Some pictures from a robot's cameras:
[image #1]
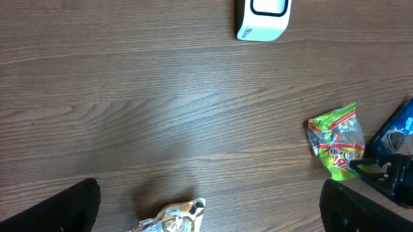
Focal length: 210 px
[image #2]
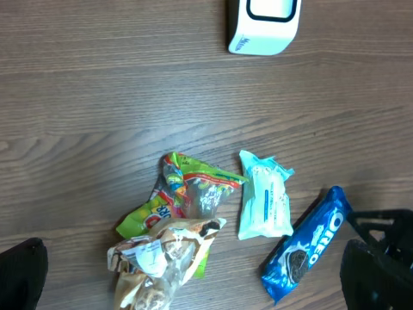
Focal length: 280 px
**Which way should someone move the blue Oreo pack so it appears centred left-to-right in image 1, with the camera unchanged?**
Left

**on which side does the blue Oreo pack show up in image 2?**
Right

